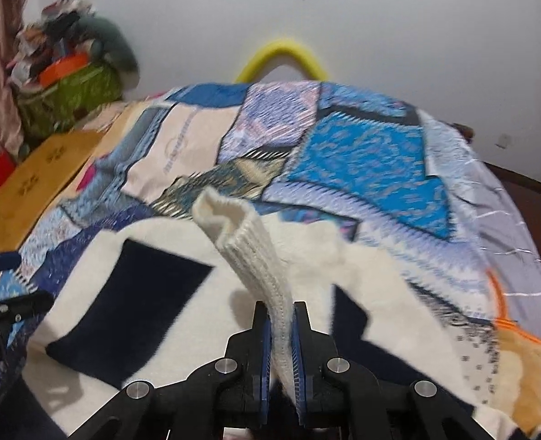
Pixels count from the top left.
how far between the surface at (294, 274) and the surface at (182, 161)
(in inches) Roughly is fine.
15 in
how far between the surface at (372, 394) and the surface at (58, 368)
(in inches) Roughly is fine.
11 in
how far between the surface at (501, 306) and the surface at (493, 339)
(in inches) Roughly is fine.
3 in
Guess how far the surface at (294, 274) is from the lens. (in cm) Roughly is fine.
Maybe 24 cm.
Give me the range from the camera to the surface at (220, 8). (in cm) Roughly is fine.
That's 107 cm.
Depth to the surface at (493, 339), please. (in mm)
Close to 238 mm.
